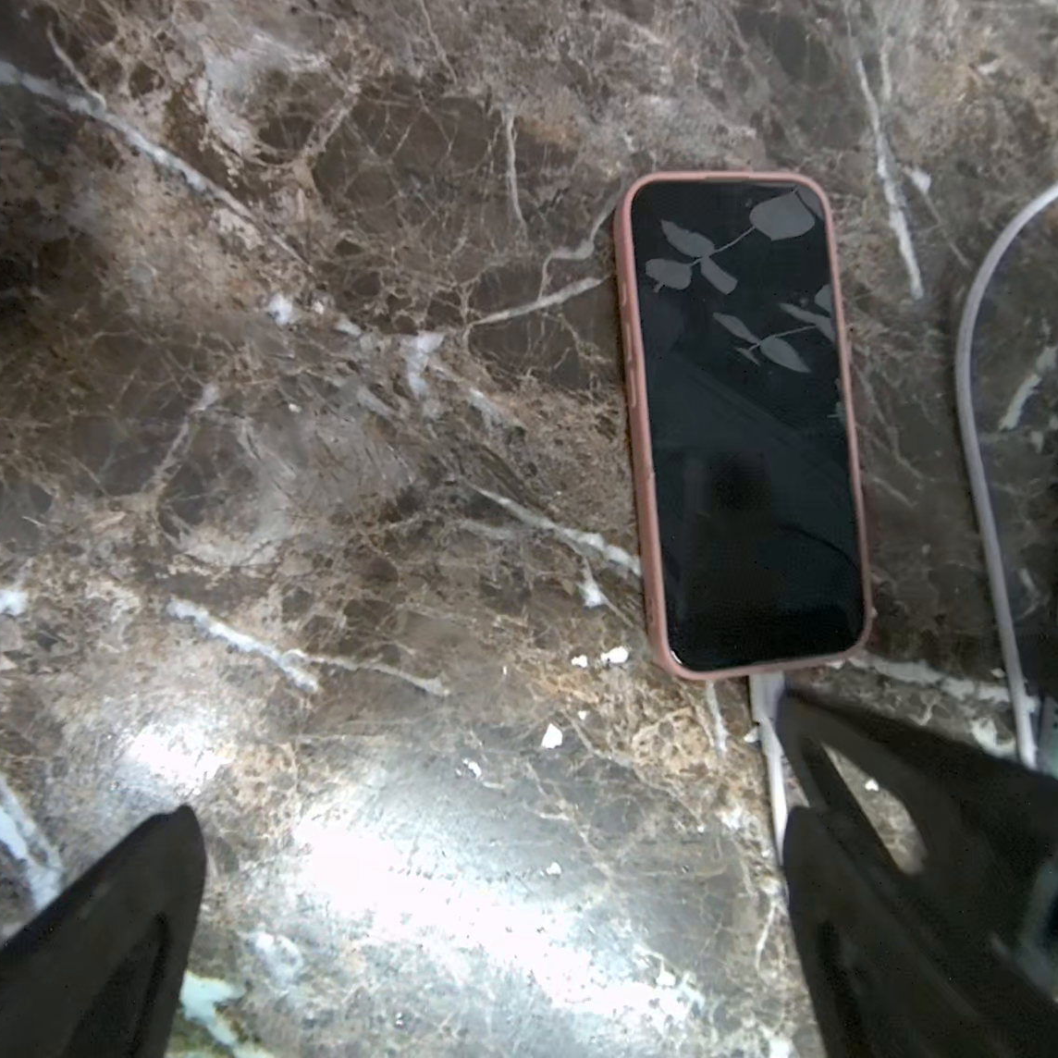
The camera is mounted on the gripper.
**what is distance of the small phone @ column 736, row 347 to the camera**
The scene depth at the small phone @ column 736, row 347 is 196 millimeters.

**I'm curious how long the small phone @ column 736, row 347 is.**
Along its longest axis, the small phone @ column 736, row 347 measures 149 millimeters.

